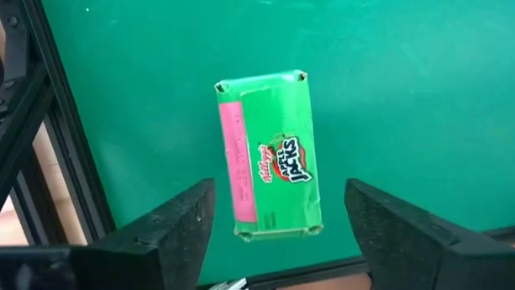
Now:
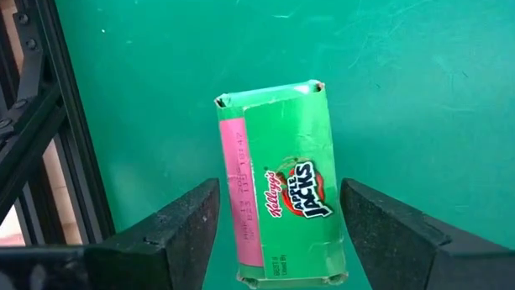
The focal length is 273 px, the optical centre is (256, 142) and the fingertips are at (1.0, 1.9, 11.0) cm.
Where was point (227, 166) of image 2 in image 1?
[225, 142]
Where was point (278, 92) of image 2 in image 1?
[269, 80]
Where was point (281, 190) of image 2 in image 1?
[271, 160]
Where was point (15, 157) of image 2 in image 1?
[11, 136]
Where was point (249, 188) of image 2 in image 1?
[245, 160]
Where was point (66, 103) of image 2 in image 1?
[54, 83]
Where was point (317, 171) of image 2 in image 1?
[300, 145]
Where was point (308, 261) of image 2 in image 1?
[292, 216]
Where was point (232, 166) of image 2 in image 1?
[230, 142]
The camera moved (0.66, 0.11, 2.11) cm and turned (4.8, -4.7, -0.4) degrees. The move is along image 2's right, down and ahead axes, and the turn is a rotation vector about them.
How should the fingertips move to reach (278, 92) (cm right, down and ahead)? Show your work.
Same point in image 1: (269, 80)
Lens distortion: small, but there's too little parallax to triangulate reliably
Estimated depth ≈ 10.1 cm
Right of the camera = (x - centre x) · depth / focal length = (278 - 256) · 10.1 / 273 = 0.8 cm
Down from the camera = (y - centre y) · depth / focal length = (92 - 142) · 10.1 / 273 = -1.8 cm
From the fingertips = (right, down, depth) - fingertips = (0.8, -1.8, 10.1) - (1.0, 1.9, 11.0) = (-0.2, -3.7, -0.9) cm
Would closing now pinch that exact spot? no
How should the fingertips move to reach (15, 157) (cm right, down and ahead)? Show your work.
Same point in image 1: (11, 136)
Lens distortion: small
Corrected for the turn = (11, 136) rotated by (-4.8, 4.7, 0.4) degrees = (48, 157)
Disparity in x = 48 - 15 = 33 px
Pixels from centre = 48 - 256 = -208 px
Depth = (focal length · move right - pixels from centre · move ahead) / disparity = (273 · 0.66 - (-208) · 2.11) / 33 = (180.18 - (-438.88)) / 33 = 619.06 / 33 = 18.8 cm
Right of the camera ≈ -16.8 cm
Down from the camera ≈ 1.1 cm
From the fingertips = (right, down, depth) - fingertips = (-16.8, 1.1, 18.8) - (1.0, 1.9, 11.0) = (-17.8, -0.8, 7.8) cm
Would closing now pinch that exact spot? no
